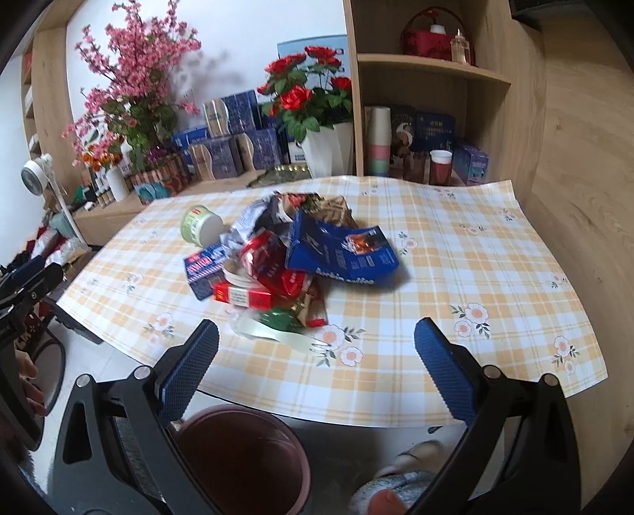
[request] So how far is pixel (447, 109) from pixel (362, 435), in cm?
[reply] 114.3
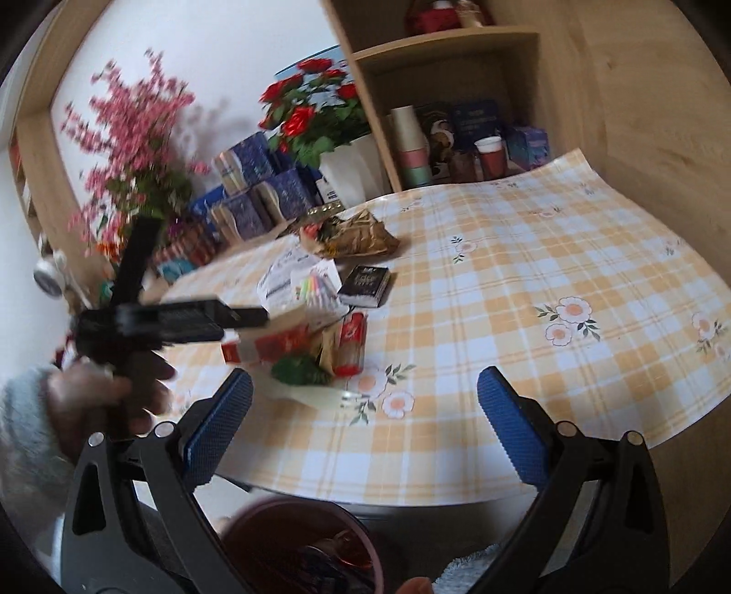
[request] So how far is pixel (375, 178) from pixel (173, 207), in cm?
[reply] 100.1
